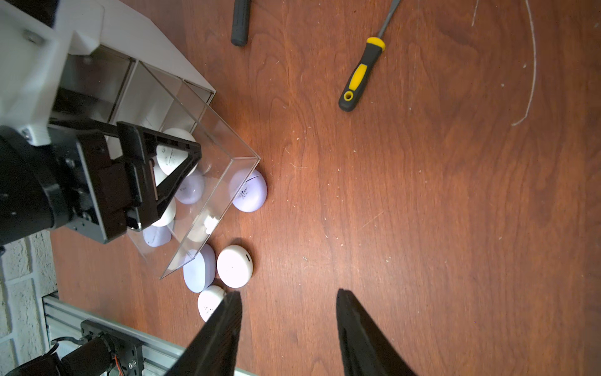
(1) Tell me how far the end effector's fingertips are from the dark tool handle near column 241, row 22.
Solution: 271 millimeters.
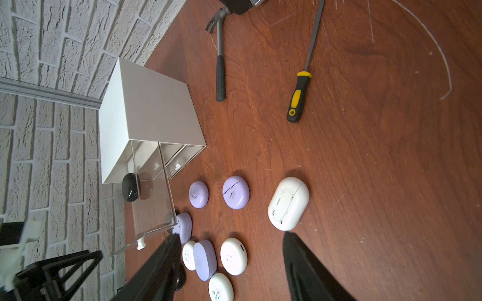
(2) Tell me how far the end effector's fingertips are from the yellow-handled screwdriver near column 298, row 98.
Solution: 182 millimeters.
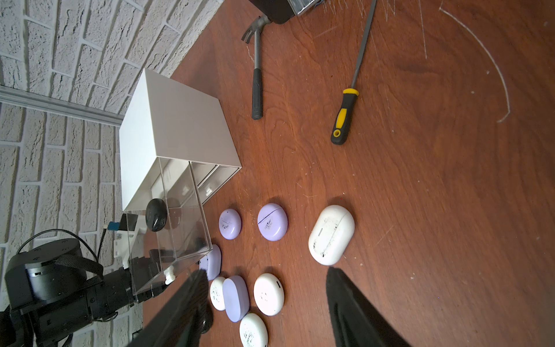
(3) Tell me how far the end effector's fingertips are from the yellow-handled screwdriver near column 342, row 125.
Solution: 184 millimeters.
